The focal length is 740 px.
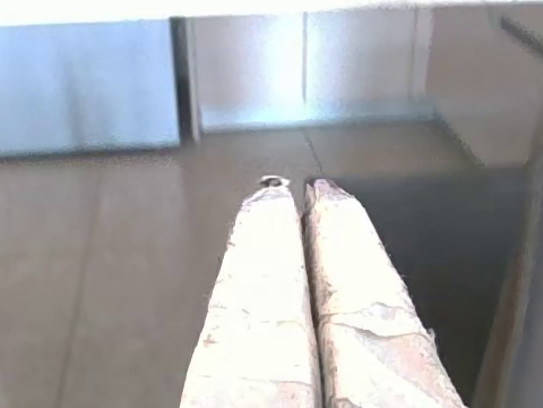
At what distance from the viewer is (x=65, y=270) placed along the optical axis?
1.569m

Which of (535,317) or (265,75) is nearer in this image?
(535,317)

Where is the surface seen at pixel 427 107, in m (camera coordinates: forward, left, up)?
(2.243, -0.467, 0.287)

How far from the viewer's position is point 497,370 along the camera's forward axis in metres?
0.327

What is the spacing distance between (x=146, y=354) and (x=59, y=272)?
1.127 ft

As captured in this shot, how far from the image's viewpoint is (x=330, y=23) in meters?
2.131

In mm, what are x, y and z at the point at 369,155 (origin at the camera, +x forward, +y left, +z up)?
(2047, -271, 130)

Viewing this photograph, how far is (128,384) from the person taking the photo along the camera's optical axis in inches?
50.41

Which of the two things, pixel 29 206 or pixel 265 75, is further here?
pixel 265 75

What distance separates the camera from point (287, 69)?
2176mm

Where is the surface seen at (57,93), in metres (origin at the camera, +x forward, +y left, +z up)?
(2.017, 0.588, 0.303)

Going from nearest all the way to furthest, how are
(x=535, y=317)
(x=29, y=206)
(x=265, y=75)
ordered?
(x=535, y=317) → (x=29, y=206) → (x=265, y=75)

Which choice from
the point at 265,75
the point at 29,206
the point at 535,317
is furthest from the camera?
the point at 265,75

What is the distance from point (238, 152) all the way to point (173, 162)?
0.605 feet

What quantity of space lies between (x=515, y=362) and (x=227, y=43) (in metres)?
1.896

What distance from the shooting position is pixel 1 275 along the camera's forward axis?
1.552 metres

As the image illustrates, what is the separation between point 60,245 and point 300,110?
2.949ft

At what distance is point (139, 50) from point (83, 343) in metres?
0.920

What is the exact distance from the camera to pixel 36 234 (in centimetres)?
169.1

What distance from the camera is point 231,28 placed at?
2.099 meters

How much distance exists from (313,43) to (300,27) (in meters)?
0.061

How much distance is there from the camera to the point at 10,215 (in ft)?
5.769
